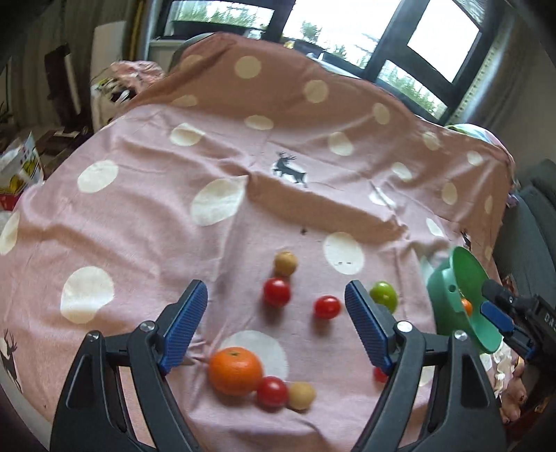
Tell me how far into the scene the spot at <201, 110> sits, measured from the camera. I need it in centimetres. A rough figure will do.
43 centimeters
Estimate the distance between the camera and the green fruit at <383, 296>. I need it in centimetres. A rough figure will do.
23 centimeters
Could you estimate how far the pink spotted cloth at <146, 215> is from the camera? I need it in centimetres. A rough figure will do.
22 centimeters
